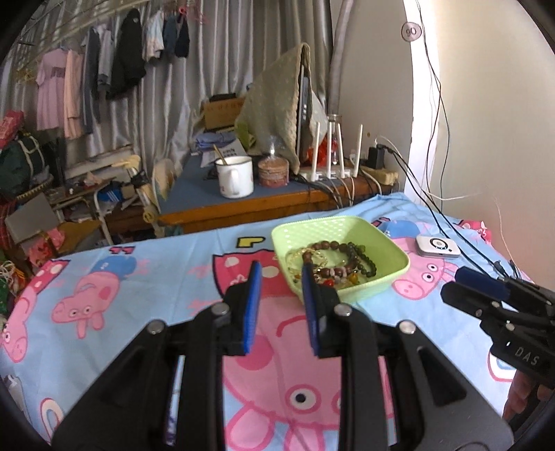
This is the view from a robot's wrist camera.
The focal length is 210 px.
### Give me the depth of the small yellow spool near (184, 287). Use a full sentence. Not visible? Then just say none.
none

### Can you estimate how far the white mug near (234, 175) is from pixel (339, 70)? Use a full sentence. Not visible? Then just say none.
The distance from pixel (339, 70) to the white mug near (234, 175) is 26.4 inches.

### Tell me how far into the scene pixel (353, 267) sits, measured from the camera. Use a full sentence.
Pixel (353, 267) lies at roughly 12.0 inches from the camera.

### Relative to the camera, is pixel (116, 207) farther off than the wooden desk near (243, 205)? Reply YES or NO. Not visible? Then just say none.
YES

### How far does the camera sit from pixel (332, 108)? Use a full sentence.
The range from the camera to pixel (332, 108) is 32.7 inches.

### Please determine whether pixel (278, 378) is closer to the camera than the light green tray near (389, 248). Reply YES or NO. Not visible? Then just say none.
YES

